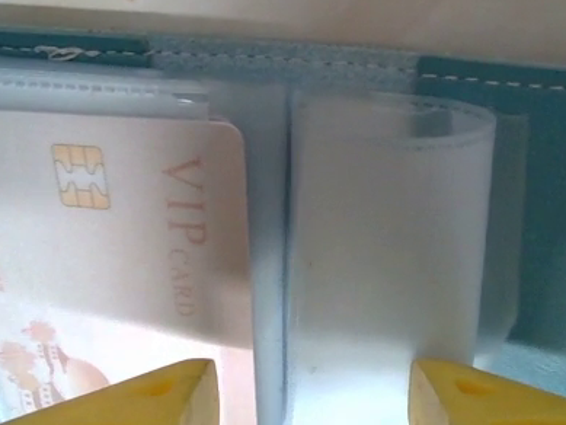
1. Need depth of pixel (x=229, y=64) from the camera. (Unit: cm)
The depth is 8.9 centimeters.
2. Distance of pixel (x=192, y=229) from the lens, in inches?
3.8 inches.
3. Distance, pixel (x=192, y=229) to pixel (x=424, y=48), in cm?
roughly 4.7 centimeters
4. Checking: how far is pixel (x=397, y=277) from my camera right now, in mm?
About 95 millimeters from the camera.
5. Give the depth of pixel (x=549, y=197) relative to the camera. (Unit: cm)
I'd estimate 9.2 centimeters.
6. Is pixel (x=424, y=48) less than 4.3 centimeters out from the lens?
no
